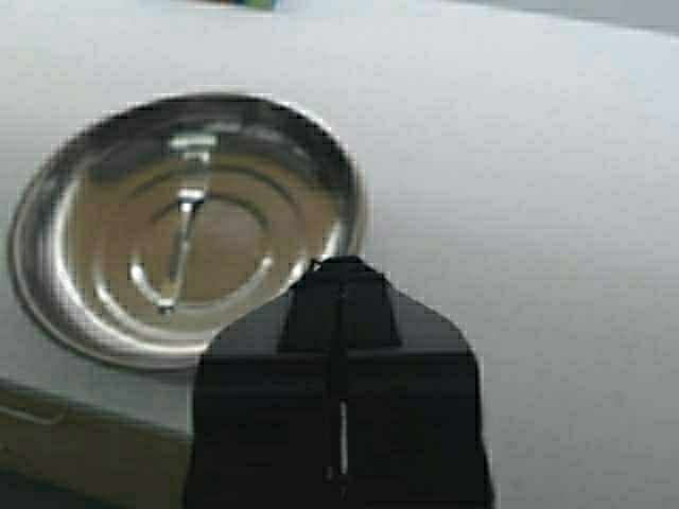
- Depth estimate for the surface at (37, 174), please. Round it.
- 0.60 meters
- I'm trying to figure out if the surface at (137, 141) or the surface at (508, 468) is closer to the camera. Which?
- the surface at (508, 468)
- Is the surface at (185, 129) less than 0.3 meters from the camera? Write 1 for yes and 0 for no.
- 0
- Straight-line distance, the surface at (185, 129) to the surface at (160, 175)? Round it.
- 0.05 meters
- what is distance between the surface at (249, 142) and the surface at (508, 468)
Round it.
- 0.36 meters
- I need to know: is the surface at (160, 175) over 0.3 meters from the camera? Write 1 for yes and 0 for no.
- 1
